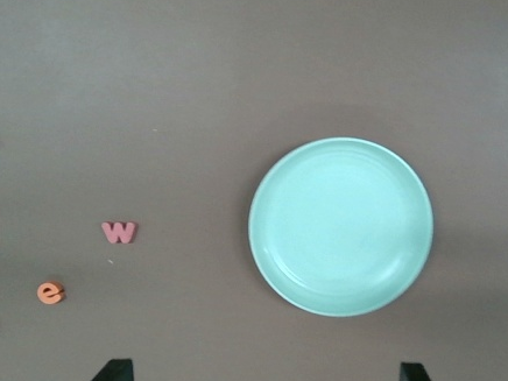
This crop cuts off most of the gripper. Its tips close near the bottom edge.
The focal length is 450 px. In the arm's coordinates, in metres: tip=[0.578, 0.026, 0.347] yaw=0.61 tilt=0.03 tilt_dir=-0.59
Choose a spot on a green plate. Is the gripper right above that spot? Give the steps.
Green plate: at (340, 226)
Going straight down, the gripper lands at: (284, 218)
Gap right in the image: about 0.064 m
Gap up in the image: about -0.010 m
Image right, in the arm's axes = (cos(yaw), sin(yaw)) = (cos(0.61), sin(0.61)) = (0.820, 0.573)
Image up, in the arm's axes = (-sin(yaw), cos(yaw)) = (-0.573, 0.820)
Move = gap right * image right + gap up * image up = 0.064 * (0.820, 0.573) + (-0.010) * (-0.573, 0.820) = (0.058, 0.028) m
Goal = tip + move = (0.578, 0.026) + (0.058, 0.028) = (0.636, 0.054) m
Length of the move = sqrt(0.058^2 + 0.028^2) = 0.064 m
Lined up (within 0.02 m)? 0.064 >= 0.02, so no
